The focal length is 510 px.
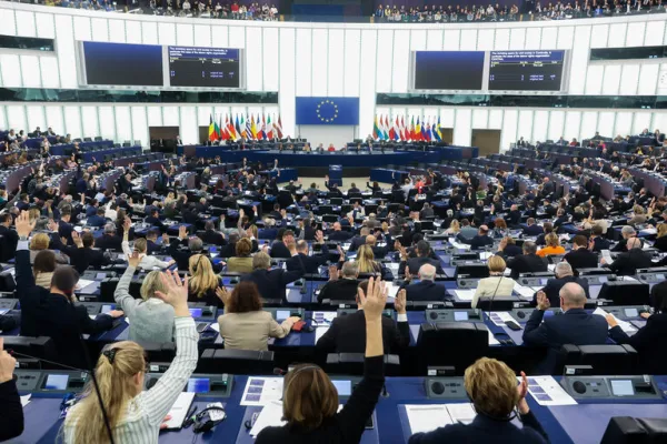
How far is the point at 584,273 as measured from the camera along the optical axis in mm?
7387

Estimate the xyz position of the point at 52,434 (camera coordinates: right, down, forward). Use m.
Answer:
(-1.68, 1.27, 3.07)

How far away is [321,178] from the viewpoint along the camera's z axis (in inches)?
993

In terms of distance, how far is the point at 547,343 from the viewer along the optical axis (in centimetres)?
456

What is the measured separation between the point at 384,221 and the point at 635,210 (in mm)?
5670

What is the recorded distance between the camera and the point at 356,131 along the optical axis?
104 feet

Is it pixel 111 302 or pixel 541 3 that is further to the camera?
pixel 541 3

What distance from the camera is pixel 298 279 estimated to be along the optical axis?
6.87 meters

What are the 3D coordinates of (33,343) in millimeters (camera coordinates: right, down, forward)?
(-2270, 922, 3883)

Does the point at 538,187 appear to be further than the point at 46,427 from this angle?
Yes

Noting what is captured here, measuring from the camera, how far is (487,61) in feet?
91.5

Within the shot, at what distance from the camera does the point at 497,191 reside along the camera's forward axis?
1647cm

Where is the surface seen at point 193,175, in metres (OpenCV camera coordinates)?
(-5.52, -1.83, 20.28)

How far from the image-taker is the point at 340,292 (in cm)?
582

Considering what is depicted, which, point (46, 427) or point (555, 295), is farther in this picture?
point (555, 295)

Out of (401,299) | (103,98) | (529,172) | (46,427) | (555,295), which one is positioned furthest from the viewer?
(103,98)

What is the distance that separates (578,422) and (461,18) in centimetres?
2991

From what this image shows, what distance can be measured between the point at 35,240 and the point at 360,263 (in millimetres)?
4171

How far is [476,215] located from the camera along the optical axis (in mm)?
13859

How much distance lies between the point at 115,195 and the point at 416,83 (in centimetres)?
1906

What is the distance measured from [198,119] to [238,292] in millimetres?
27842

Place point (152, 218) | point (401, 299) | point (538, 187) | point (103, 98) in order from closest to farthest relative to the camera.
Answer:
1. point (401, 299)
2. point (152, 218)
3. point (538, 187)
4. point (103, 98)

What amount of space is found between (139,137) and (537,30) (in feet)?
75.6
